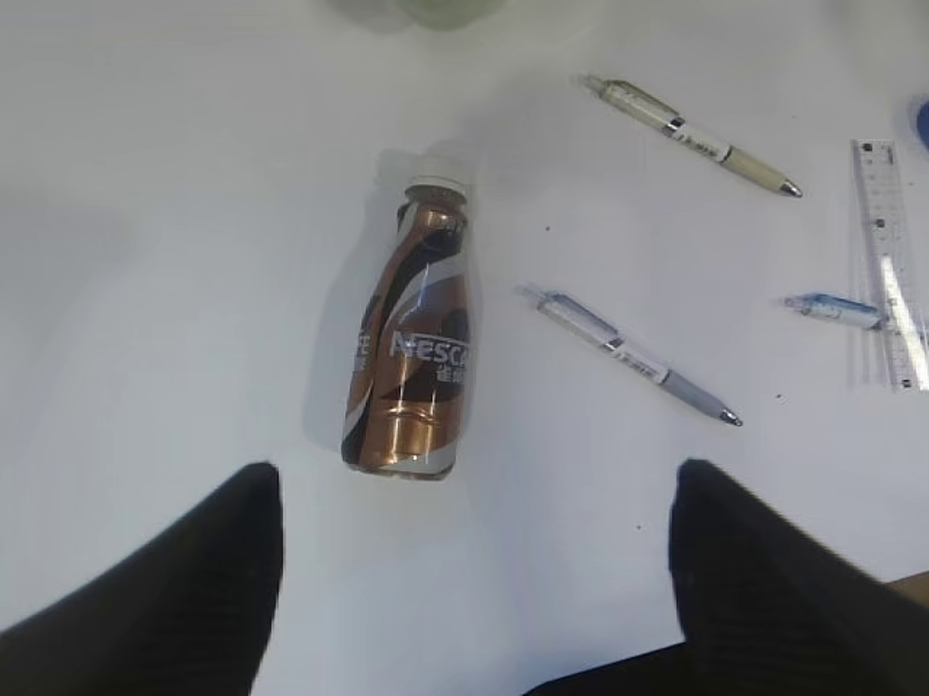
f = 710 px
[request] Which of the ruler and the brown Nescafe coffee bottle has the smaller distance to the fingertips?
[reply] brown Nescafe coffee bottle
